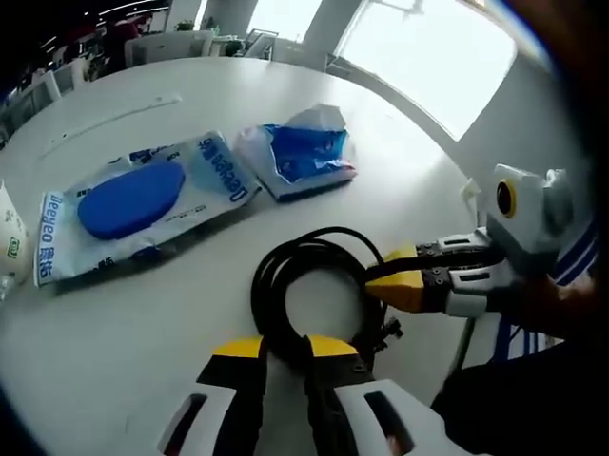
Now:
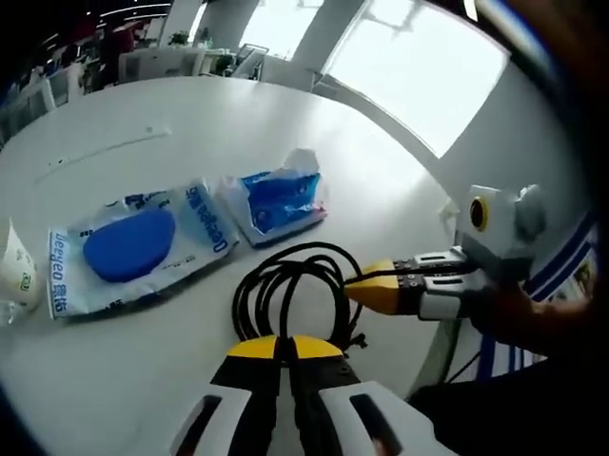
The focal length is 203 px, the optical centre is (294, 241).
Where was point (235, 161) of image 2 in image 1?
[253, 121]
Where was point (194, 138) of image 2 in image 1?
[207, 103]
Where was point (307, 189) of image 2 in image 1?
[334, 145]
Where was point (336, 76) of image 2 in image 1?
[348, 59]
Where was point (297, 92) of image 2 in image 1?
[310, 71]
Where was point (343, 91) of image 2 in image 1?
[356, 73]
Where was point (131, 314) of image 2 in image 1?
[125, 279]
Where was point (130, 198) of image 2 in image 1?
[136, 154]
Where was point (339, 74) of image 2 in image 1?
[351, 56]
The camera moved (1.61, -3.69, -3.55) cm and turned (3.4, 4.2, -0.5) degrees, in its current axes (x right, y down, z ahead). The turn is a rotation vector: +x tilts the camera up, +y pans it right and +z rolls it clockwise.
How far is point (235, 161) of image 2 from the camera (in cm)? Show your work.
In image 1: (253, 121)
Lens distortion: too large to triangulate
Depth ≈ 30.5 cm
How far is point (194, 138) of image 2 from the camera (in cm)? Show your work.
In image 1: (207, 103)
Lens distortion: too large to triangulate
Depth ≈ 30.9 cm
